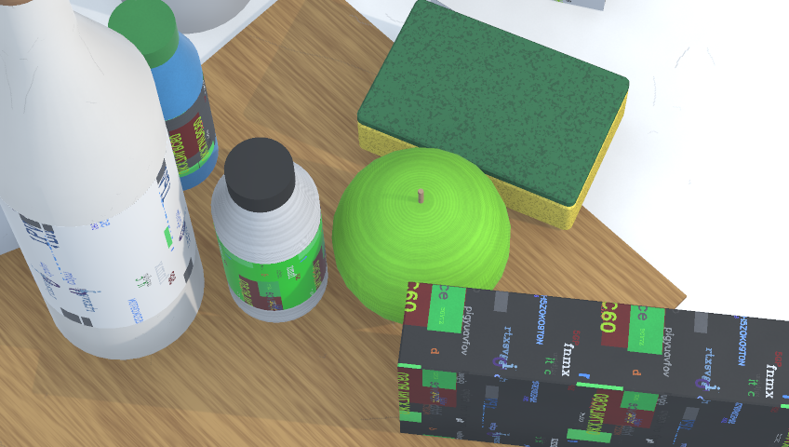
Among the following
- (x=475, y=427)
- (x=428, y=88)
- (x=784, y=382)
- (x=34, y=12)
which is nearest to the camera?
(x=34, y=12)

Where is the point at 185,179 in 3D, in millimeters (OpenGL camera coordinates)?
(-102, 22, -972)

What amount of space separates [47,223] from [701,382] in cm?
28.0

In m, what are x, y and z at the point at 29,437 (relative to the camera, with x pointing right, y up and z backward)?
(-0.170, -0.099, -0.929)

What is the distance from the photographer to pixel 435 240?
887mm

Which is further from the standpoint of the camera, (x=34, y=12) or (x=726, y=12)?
(x=726, y=12)

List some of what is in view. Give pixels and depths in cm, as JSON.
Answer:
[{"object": "sponge", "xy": [496, 109], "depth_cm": 96.0}]

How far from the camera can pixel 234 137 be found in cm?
99.4

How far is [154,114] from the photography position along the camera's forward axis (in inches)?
31.13

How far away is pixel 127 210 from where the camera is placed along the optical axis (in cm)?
81.4

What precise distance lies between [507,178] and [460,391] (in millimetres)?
125

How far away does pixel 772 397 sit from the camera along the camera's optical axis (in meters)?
0.838

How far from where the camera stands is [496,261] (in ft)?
2.971

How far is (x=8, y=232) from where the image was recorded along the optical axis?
0.953 m

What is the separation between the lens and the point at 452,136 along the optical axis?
0.954m

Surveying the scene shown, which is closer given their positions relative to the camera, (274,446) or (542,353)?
(542,353)

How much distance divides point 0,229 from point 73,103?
211mm

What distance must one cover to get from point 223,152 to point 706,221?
24.0 cm
